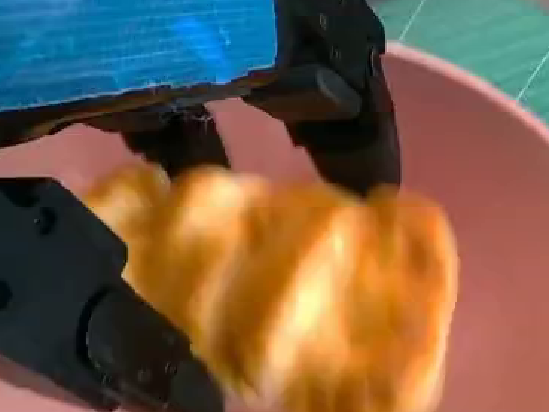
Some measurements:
As the crow flies, the surface at x=445, y=48 to the surface at x=429, y=186 is 18.5cm.
The distance separating the surface at x=441, y=156 and the surface at x=515, y=147 is roughly 2.9cm.
Of the surface at x=441, y=156 and the surface at x=445, y=48, the one nearer the lens is the surface at x=441, y=156.
The image puts the surface at x=429, y=186 at a depth of 20.5cm.
